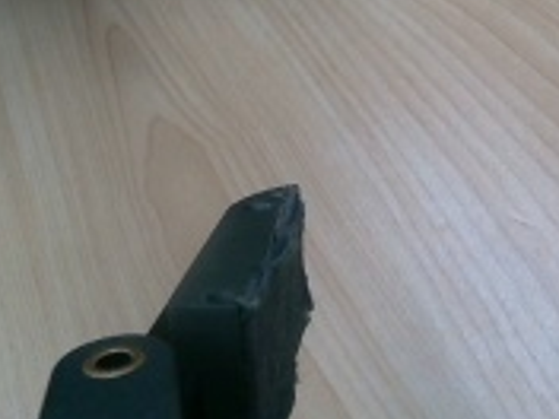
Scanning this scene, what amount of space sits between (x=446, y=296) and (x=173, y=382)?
125 mm

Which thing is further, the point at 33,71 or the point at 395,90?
the point at 33,71

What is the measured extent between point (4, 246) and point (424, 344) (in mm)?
137

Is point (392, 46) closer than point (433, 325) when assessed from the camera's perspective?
No

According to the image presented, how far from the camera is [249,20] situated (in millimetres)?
267

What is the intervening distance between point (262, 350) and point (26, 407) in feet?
0.470

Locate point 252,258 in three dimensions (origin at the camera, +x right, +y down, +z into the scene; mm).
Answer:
(-3, 6, 84)

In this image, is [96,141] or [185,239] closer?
[185,239]

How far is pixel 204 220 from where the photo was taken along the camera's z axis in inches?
8.63

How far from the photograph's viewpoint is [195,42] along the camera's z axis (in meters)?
0.268

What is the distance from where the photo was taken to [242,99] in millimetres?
244

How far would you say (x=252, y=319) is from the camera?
7.5 centimetres

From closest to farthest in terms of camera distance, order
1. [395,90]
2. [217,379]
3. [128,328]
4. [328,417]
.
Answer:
[217,379], [328,417], [128,328], [395,90]

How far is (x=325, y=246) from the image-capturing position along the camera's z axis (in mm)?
202

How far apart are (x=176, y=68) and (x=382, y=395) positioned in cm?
14.7

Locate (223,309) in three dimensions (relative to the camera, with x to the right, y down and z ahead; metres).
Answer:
(-0.005, 0.010, 0.074)

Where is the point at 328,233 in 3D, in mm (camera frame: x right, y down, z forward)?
(15, 7, 204)

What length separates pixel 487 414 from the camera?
0.163 metres

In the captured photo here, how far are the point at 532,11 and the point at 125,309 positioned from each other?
0.167 meters

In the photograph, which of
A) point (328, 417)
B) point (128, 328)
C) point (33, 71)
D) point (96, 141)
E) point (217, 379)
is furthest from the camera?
point (33, 71)

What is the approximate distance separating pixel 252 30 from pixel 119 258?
0.331 feet

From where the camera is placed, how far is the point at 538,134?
20.3 cm

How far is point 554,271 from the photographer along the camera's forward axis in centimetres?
17.8
